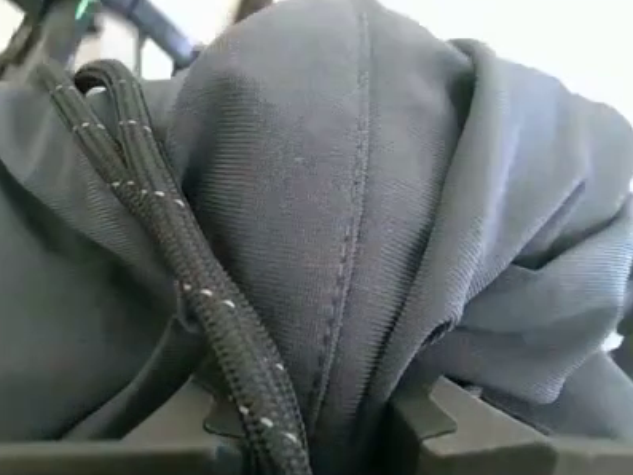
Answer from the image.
Question: Range to the braided drawcord near x=208, y=321?
A. 33 millimeters
B. 16 millimeters
C. 7 millimeters
D. 71 millimeters
Answer: D. 71 millimeters

Question: How far is point x=330, y=34 from where the picture was taken?
A. 178 millimeters
B. 92 millimeters
C. 347 millimeters
Answer: B. 92 millimeters

Question: What is the depth value of point x=303, y=247?
A. 77 millimeters
B. 37 millimeters
Answer: A. 77 millimeters

Question: Distance from point x=16, y=278 to the braided drawcord near x=208, y=321?
A. 100 millimeters
B. 210 millimeters
C. 48 millimeters
Answer: C. 48 millimeters

Question: Find the depth of point x=141, y=263.
A. 39 millimeters
B. 84 millimeters
Answer: B. 84 millimeters

